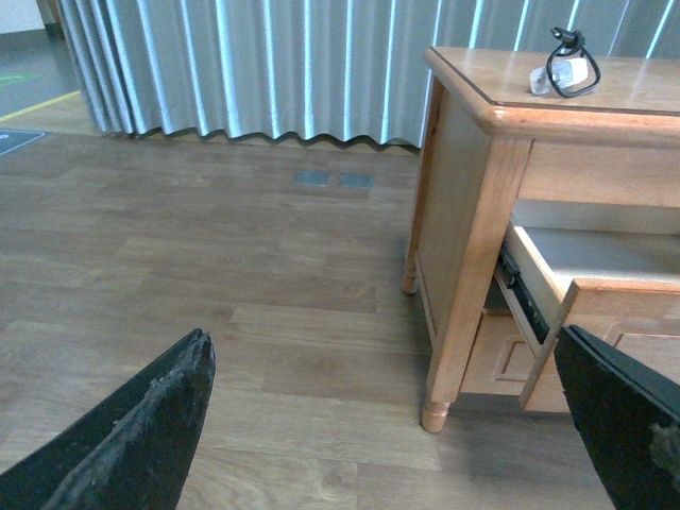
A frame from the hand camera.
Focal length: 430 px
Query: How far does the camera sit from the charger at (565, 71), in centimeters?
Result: 38.7
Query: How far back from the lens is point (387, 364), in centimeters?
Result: 80.4
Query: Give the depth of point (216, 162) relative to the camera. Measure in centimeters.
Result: 168.0
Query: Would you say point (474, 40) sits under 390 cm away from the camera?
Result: yep
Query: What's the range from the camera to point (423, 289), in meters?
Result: 0.798
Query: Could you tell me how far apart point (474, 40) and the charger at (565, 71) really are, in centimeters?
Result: 148.2
